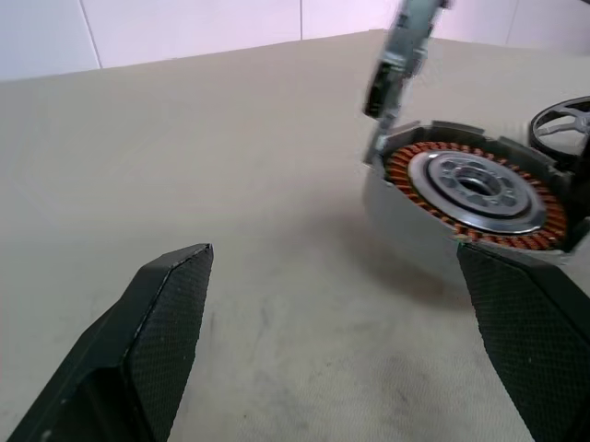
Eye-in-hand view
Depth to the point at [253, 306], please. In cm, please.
15.7 cm
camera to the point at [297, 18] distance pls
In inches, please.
24.3 in
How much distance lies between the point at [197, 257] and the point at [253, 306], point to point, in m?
0.074 m
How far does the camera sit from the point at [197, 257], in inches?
3.5 in
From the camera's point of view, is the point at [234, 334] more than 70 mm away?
yep
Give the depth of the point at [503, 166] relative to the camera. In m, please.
0.163 m
